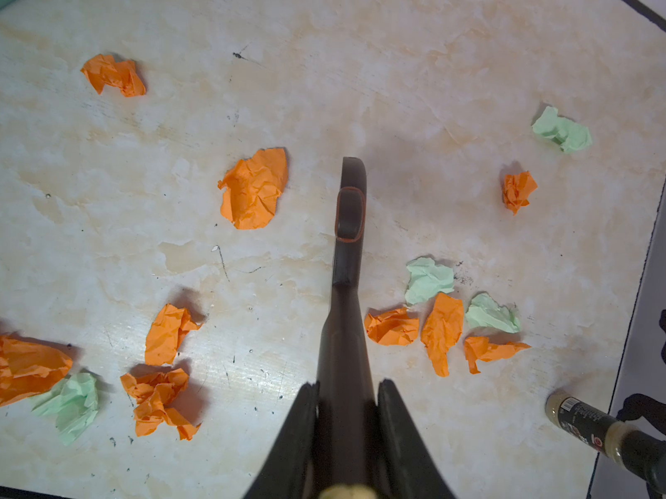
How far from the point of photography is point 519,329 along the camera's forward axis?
31.6cm

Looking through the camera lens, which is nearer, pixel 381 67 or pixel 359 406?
pixel 359 406

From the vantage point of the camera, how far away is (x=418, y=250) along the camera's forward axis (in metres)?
0.31

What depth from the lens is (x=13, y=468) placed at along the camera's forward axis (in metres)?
0.26

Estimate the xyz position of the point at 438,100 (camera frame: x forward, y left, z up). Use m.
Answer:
(0.309, -0.122, 0.161)

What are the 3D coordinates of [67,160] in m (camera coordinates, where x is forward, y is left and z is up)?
(0.258, 0.235, 0.075)

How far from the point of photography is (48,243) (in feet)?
0.85

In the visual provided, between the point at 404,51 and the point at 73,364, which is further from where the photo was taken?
the point at 404,51

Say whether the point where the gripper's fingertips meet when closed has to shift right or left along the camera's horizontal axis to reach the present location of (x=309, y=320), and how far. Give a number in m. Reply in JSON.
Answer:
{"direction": "left", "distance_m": 0.027}

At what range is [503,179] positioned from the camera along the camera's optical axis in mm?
325

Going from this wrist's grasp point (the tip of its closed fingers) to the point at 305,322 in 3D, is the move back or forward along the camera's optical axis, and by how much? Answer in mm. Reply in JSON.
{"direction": "forward", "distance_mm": 198}

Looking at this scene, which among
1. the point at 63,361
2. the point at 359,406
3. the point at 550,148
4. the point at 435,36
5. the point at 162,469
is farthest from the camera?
the point at 550,148

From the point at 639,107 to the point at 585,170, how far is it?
126mm

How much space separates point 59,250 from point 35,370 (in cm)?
9.2

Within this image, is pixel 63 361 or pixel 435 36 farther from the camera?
pixel 435 36

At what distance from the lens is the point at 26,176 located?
0.25m

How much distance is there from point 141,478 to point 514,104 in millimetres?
543

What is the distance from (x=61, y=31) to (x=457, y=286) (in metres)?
0.45

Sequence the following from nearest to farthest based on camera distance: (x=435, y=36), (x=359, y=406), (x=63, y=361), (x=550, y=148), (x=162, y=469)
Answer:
1. (x=359, y=406)
2. (x=63, y=361)
3. (x=162, y=469)
4. (x=435, y=36)
5. (x=550, y=148)

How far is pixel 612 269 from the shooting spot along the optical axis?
35.4 centimetres

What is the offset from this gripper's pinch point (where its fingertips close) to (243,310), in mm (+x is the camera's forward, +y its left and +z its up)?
(188, 92, -10)

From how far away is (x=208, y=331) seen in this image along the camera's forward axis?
0.28 metres

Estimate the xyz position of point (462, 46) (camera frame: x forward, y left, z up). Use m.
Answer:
(0.312, -0.152, 0.223)

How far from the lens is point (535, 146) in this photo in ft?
1.08

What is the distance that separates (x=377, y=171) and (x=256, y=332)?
201mm

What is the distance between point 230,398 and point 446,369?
0.22m

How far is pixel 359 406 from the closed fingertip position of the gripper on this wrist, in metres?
0.02
